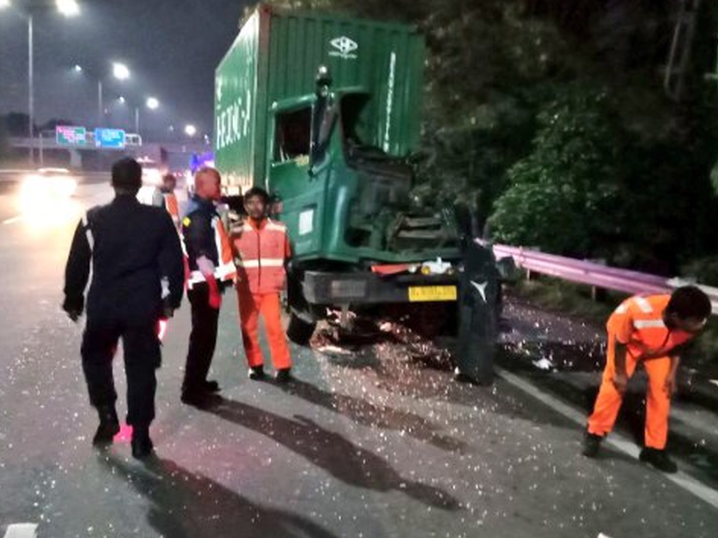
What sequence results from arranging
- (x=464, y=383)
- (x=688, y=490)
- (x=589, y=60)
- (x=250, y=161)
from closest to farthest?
(x=688, y=490) → (x=464, y=383) → (x=250, y=161) → (x=589, y=60)

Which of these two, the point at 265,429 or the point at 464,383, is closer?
the point at 265,429

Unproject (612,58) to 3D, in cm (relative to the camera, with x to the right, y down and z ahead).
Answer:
(361, -301, 1172)

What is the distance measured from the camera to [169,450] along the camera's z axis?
16.4ft

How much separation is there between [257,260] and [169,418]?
1.51 metres

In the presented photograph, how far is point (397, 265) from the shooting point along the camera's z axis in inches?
281

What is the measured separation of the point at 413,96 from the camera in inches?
397

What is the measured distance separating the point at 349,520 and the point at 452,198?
39.3ft

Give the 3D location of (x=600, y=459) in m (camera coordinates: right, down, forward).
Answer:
(1.49, 1.18, 5.09)

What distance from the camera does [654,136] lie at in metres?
10.6

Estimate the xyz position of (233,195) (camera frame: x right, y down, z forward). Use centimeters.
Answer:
(-185, -109, 1221)

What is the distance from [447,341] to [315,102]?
9.14 ft

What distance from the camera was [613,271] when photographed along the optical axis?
9668 mm

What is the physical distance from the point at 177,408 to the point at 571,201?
8.02 meters

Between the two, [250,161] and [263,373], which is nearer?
[263,373]

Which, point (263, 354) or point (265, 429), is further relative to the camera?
point (263, 354)

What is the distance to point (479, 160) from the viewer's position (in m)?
15.7

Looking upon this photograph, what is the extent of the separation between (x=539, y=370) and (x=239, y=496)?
3814mm

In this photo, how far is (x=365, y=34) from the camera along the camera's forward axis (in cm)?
996

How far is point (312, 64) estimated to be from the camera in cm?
961

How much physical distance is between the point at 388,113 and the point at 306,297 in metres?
3.52

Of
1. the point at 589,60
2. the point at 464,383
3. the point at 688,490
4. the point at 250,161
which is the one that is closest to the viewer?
the point at 688,490

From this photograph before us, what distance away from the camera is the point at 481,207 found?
52.7ft
